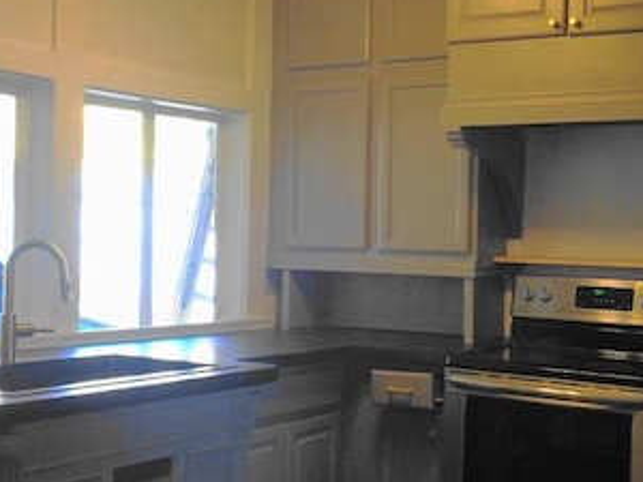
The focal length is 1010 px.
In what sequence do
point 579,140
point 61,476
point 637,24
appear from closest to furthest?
point 61,476, point 637,24, point 579,140

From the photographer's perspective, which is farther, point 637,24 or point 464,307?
point 464,307

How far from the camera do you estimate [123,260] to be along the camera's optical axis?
11.8ft

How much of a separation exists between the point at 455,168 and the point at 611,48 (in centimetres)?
72

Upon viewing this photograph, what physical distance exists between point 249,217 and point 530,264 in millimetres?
1092

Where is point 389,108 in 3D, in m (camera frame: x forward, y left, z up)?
(3.72, -0.25, 0.49)

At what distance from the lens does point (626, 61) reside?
121 inches

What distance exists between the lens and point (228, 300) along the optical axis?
156 inches

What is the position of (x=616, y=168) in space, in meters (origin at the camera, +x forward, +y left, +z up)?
(3.53, -1.04, 0.26)

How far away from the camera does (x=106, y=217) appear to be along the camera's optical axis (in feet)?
11.5

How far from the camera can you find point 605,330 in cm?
342

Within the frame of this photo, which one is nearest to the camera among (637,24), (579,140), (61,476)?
(61,476)

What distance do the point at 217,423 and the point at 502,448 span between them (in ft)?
3.20

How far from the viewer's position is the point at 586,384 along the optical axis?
2.94 m

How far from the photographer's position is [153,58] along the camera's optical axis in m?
3.52

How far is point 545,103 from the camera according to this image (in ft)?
10.5

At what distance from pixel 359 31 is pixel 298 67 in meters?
0.29

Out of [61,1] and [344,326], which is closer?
[61,1]

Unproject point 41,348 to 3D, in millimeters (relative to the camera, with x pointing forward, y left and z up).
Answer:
(3101, 849, -327)

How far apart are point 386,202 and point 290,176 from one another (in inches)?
17.6

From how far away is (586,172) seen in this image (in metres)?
3.59

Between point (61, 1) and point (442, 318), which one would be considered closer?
point (61, 1)

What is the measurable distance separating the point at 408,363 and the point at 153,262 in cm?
103
